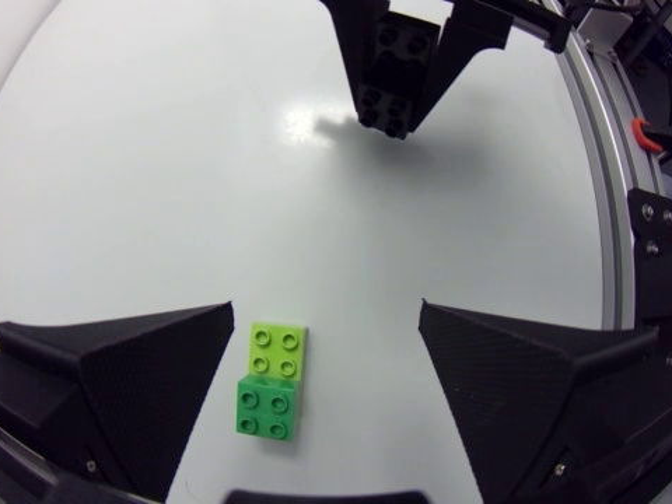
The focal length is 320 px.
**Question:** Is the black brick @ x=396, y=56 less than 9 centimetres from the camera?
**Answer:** no

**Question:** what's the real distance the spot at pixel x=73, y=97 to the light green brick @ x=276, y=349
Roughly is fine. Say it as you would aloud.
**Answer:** thirty-six centimetres

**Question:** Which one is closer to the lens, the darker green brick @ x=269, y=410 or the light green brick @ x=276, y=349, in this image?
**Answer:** the darker green brick

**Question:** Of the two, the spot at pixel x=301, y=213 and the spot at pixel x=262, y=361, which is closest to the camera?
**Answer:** the spot at pixel x=262, y=361

